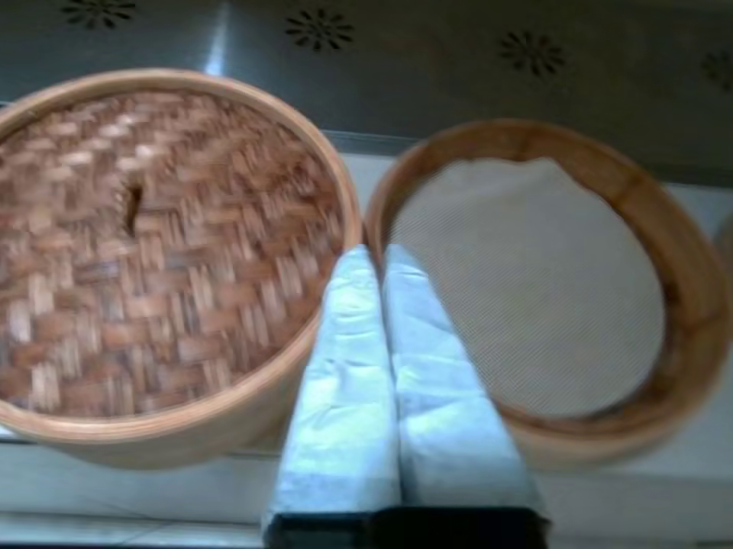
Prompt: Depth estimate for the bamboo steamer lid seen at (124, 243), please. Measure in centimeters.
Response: 28.2 centimeters

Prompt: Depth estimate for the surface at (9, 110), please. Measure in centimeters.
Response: 32.7 centimeters

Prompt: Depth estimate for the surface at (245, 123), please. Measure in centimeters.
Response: 35.7 centimeters

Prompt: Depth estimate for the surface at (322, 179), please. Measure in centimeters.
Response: 33.8 centimeters

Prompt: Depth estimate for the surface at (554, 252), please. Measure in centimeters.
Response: 41.2 centimeters

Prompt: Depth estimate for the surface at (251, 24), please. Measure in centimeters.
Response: 57.8 centimeters

